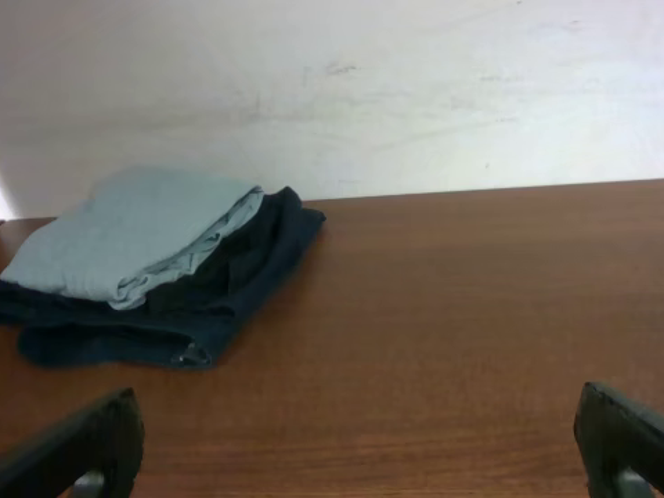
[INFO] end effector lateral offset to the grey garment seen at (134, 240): Left: 21.0 centimetres.
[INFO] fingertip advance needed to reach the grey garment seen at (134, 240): 30.4 centimetres.
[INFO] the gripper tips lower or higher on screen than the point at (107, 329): Lower.
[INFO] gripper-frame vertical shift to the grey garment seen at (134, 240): Down: 10.1 centimetres.
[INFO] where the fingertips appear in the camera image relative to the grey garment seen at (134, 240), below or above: Below.
